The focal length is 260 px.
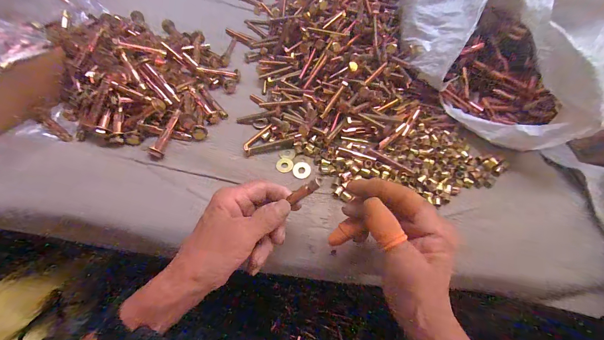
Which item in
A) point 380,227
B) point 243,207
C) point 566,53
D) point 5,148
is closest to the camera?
point 380,227

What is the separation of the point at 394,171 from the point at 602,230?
21.3 centimetres

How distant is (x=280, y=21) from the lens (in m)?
0.397

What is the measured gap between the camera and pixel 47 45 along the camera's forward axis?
0.311 m

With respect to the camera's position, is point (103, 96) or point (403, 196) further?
point (103, 96)

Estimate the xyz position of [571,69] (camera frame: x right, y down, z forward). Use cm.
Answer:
(26.6, -9.9, 25.4)

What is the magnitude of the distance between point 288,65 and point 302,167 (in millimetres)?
177

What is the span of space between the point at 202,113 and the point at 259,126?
0.077 meters

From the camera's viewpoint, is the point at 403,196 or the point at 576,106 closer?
the point at 403,196

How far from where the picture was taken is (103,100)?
0.304 meters

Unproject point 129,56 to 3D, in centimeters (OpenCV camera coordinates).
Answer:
(-21.2, -13.9, 31.7)

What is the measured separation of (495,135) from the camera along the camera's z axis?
0.318 meters

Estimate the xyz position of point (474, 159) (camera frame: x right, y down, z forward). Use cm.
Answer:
(22.0, -1.4, 32.9)

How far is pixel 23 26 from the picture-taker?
29.7 cm

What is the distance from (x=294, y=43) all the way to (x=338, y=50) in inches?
2.79

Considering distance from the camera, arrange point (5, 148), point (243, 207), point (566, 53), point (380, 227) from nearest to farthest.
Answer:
point (380, 227), point (243, 207), point (566, 53), point (5, 148)

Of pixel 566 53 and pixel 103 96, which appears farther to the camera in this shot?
pixel 103 96

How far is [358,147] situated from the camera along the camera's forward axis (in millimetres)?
332

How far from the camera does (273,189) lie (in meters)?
0.244

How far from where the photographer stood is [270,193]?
0.243m

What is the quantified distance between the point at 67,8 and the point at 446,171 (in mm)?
587

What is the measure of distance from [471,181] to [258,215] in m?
0.255

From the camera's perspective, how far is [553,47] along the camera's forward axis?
0.259 meters
